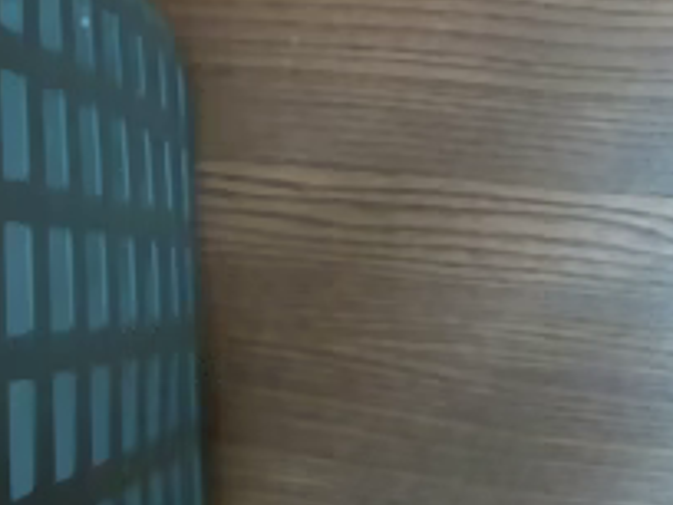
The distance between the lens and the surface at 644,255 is 41 cm.
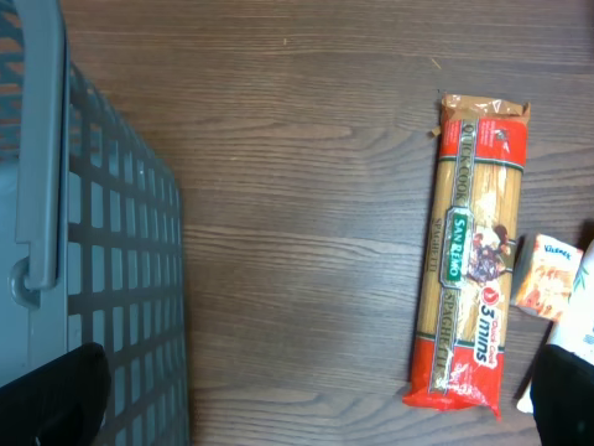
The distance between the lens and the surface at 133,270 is 29 cm.
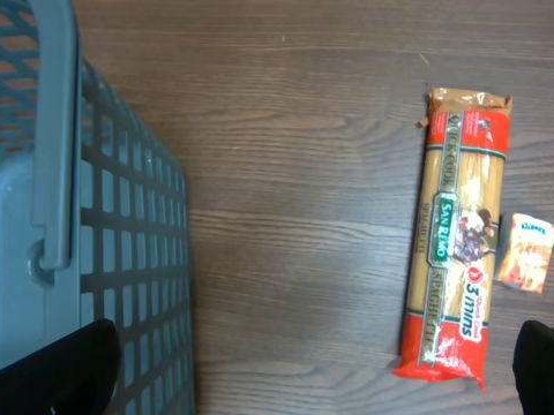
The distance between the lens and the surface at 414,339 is 37 cm.
